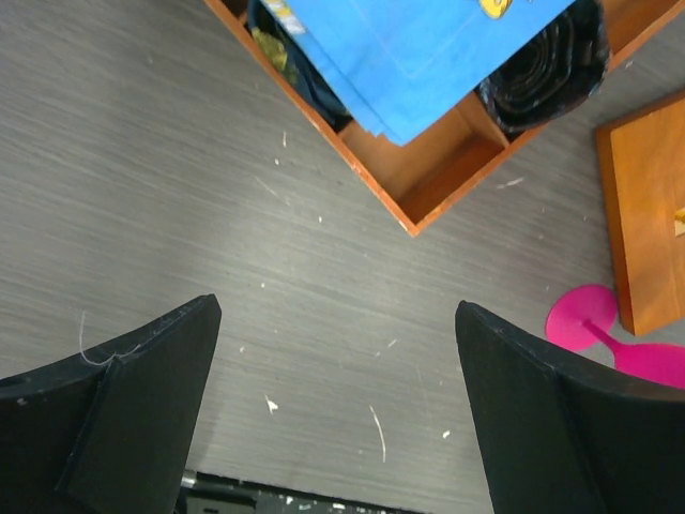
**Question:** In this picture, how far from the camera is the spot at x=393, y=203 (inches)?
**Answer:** 11.3 inches

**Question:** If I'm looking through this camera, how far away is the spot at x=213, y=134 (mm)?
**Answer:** 298 millimetres

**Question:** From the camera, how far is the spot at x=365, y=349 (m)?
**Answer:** 0.388 metres

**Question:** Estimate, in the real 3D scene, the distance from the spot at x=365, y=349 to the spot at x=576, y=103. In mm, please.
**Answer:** 255 millimetres

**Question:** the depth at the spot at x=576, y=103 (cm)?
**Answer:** 25.6 centimetres

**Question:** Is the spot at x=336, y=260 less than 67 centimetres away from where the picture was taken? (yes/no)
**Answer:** Yes

